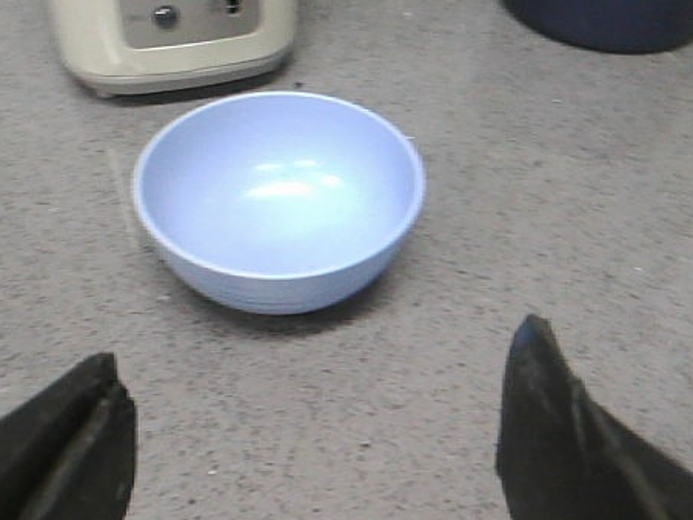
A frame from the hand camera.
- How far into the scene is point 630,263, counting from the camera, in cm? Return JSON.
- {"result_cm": 39.8}
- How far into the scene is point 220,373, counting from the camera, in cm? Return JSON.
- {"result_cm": 34.1}
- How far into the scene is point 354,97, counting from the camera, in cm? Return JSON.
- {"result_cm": 49.6}
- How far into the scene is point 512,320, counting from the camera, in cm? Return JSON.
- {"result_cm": 36.9}
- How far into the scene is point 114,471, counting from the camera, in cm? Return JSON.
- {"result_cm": 10.6}
